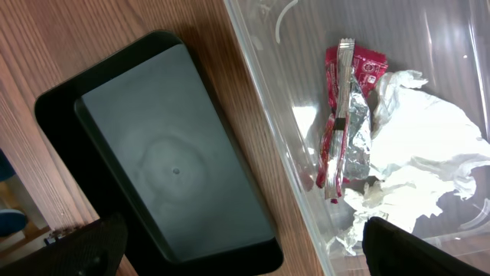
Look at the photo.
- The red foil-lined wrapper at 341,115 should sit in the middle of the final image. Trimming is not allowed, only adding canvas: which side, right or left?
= right
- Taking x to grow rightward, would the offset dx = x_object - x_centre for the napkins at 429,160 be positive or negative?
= positive
